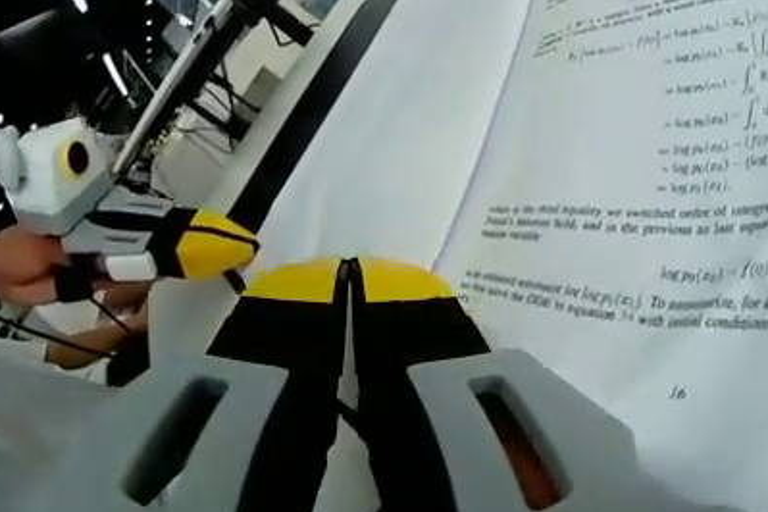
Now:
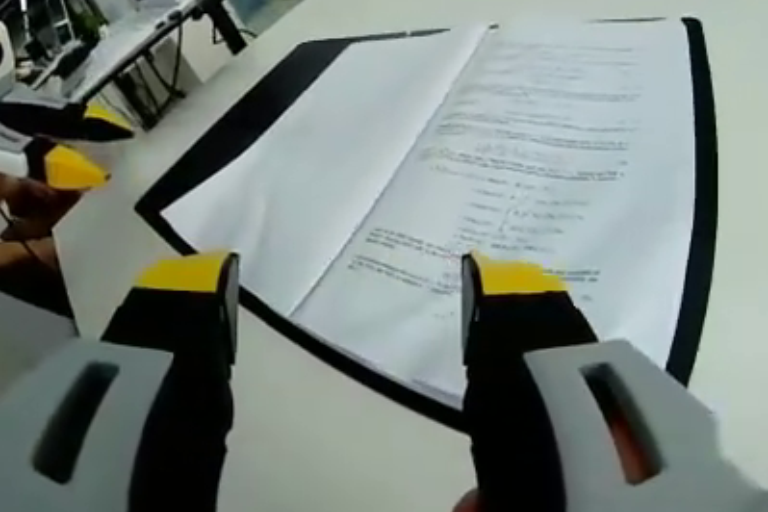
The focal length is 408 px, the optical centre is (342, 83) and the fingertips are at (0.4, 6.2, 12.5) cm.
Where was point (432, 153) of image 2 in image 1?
[560, 35]
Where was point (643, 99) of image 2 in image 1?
out of view
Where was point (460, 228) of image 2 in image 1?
[671, 148]
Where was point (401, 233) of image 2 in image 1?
[547, 206]
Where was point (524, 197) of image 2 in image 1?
[760, 39]
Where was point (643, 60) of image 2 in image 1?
out of view
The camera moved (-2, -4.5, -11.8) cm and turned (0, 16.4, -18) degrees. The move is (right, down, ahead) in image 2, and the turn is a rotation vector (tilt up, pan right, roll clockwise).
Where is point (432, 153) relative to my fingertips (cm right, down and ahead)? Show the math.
Same point in image 1: (560, 35)
Lens distortion: noticeable, but triangulation still works here
With the camera's turn undone = (560, 35) rotated by (0, -16.4, 18) degrees = (432, 85)
Shift in y = 85 - 153 = -68 px
Pixels from centre = 85 - 83 = 2 px
Depth = (focal length * move down - pixels from centre * move ahead) / shift = (408 * (-4.5) - 2 * (-11.8)) / (-68) = (-1836 - (-23.6)) / (-68) = -1812.4 / (-68) = 26.7 cm
Right of the camera = (x - centre x) * depth / focal length = (432 - 342) * 26.7 / 408 = 5.9 cm
Down from the camera = (y - centre y) * depth / focal length = (153 - 83) * 26.7 / 408 = 4.6 cm
Offset = (right, down, depth) - fingertips = (5.9, 4.6, 26.7) - (0.4, 6.2, 12.5) = (5.5, -1.6, 14.2) cm
Between the fingers? no
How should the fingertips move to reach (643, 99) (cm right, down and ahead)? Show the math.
Same point in image 1: out of view, so can't triangulate
Estimated depth: about 20.7 cm
Right of the camera: about 19.1 cm
Down from the camera: about 1.0 cm
Offset = (right, down, depth) - fingertips = (19.1, 1.0, 20.7) - (0.4, 6.2, 12.5) = (18.7, -5.2, 8.2) cm
Between the fingers? no
